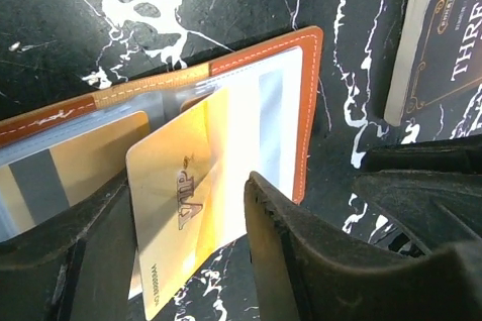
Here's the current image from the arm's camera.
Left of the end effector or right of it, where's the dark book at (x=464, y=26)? right
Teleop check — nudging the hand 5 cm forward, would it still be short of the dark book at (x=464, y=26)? yes
